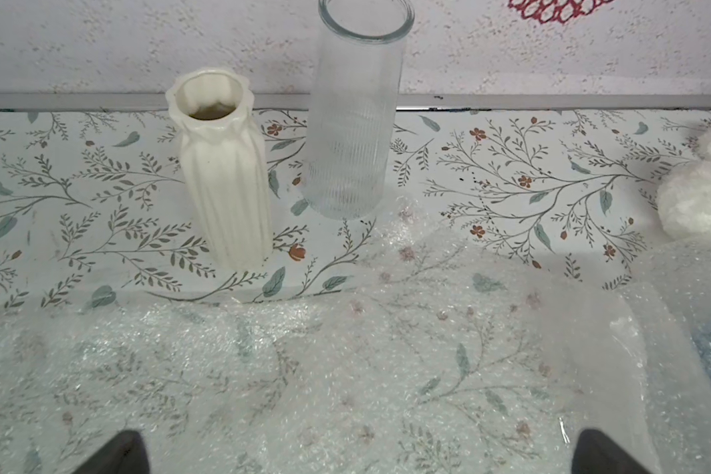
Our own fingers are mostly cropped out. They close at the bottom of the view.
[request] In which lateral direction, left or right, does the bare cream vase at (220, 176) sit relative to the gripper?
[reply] Left.
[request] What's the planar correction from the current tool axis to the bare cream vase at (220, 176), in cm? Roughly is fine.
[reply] Left 9 cm, then down 3 cm.
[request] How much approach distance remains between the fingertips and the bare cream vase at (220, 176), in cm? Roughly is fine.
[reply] 20 cm.
